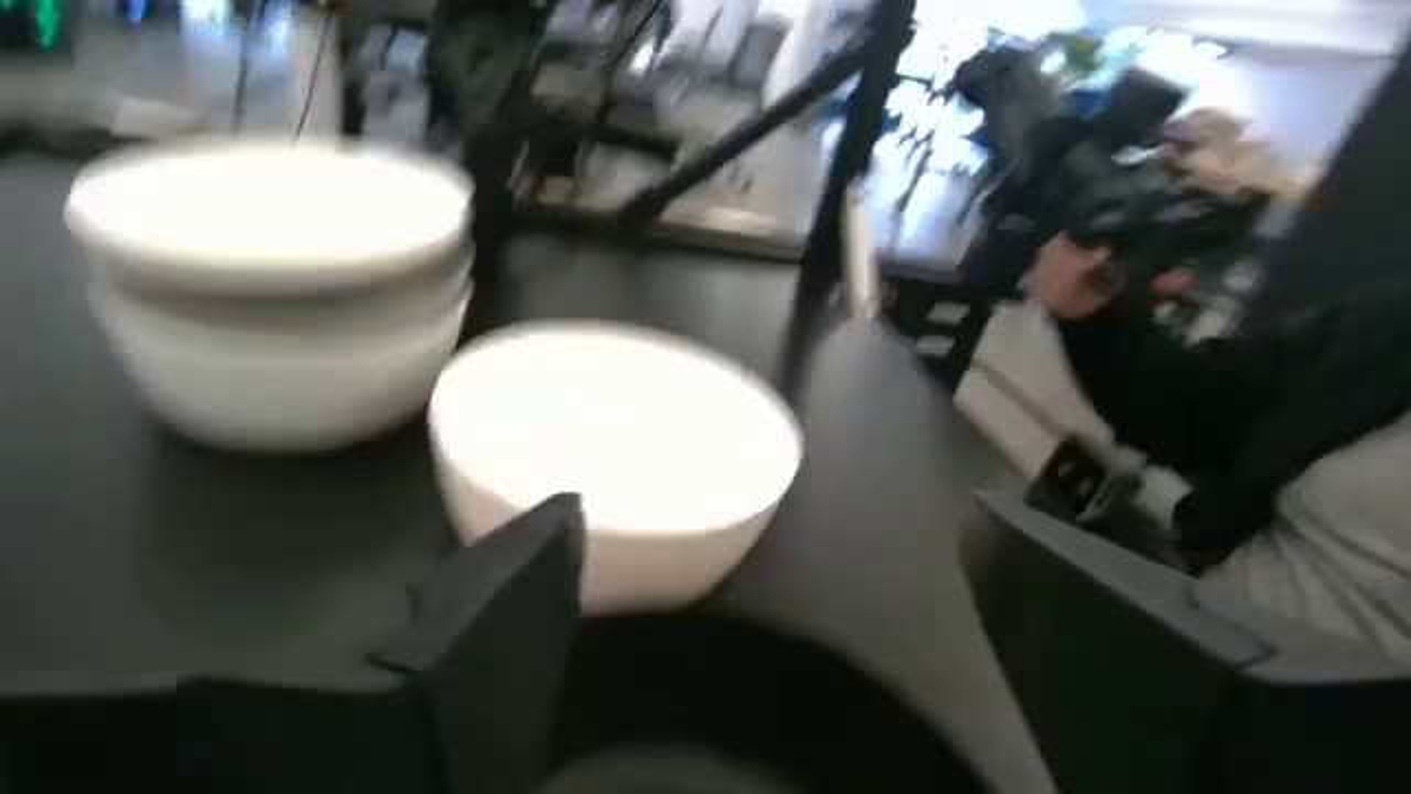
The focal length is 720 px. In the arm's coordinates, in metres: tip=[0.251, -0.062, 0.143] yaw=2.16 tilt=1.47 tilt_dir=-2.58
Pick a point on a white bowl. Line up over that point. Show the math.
White bowl: at (596, 409)
Spot straight below the gripper: below the image
Error right in the image ≈ -0.047 m
Error up in the image ≈ 0.257 m
Image right, in the arm's axes = (cos(yaw), sin(yaw)) = (cos(2.16), sin(2.16)) = (-0.556, 0.831)
Image up, in the arm's axes = (-sin(yaw), cos(yaw)) = (-0.831, -0.556)
Move = error right · image right + error up · image up = -0.047 · (-0.556, 0.831) + 0.257 · (-0.831, -0.556) = (-0.187, -0.182) m
Target = tip + move = (0.251, -0.062) + (-0.187, -0.182) = (0.064, -0.244) m
Length of the move = √((-0.187)² + (-0.182)²) = 0.261 m
Lined up to begin with (within 0.02 m)? 0.261 ≥ 0.02, so no
